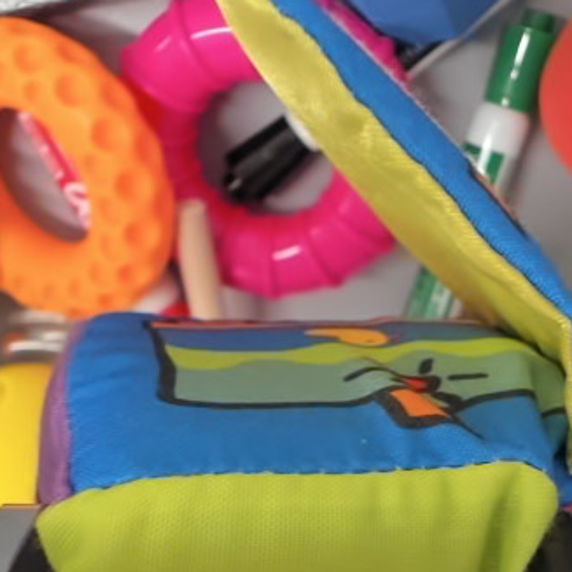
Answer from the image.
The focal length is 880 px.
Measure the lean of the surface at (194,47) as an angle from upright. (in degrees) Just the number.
87
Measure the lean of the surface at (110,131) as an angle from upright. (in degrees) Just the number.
70
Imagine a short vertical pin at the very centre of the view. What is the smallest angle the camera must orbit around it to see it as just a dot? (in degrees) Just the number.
18
